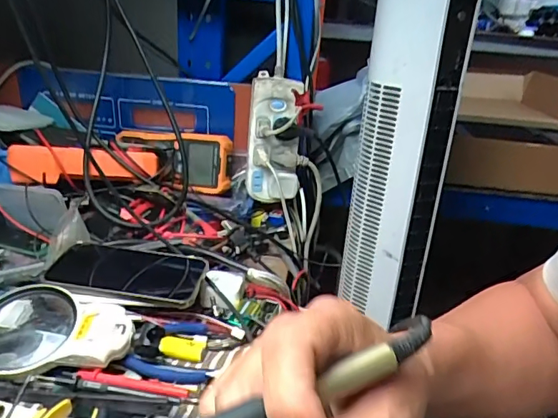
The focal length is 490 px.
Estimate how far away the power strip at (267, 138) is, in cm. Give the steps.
Opposite edges: (277, 77), (271, 203)
Physical size ≈ 18.7 cm
Apparent size = √((277 − 271)² + (203 − 77)²) = 126 px
Depth = focal length × physical size / apparent size = 490 × 18.7 / 126 = 72.7 cm
